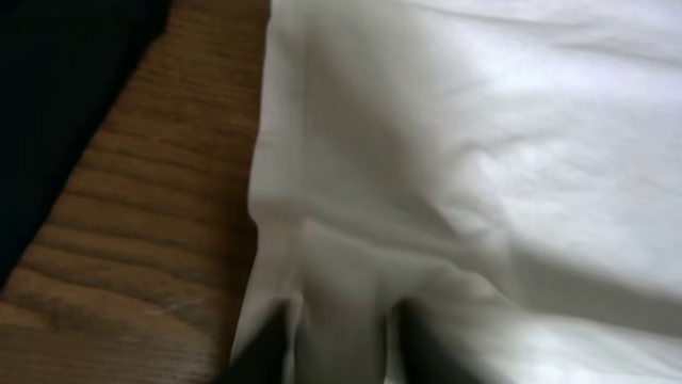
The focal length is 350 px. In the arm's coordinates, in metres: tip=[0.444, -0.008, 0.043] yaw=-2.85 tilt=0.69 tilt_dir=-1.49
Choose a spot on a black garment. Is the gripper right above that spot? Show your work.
Black garment: pixel (75, 42)
Spot straight below the gripper: (320, 300)
Offset right in the picture ~ -0.107 m
Offset up in the picture ~ 0.104 m
Picture right, in the arm's axes = (cos(yaw), sin(yaw)) = (cos(-2.85), sin(-2.85)) = (-0.958, -0.287)
Picture up, in the arm's axes = (-sin(yaw), cos(yaw)) = (0.287, -0.958)
Move = offset right * picture right + offset up * picture up = -0.107 * (-0.958, -0.287) + 0.104 * (0.287, -0.958) = (0.132, -0.069) m
Target = tip + move = (0.444, -0.008) + (0.132, -0.069) = (0.576, -0.077) m
Distance to move = sqrt(0.132**2 + (-0.069)**2) = 0.149 m
Lined up (within 0.02 m)? 0.149 >= 0.02, so no
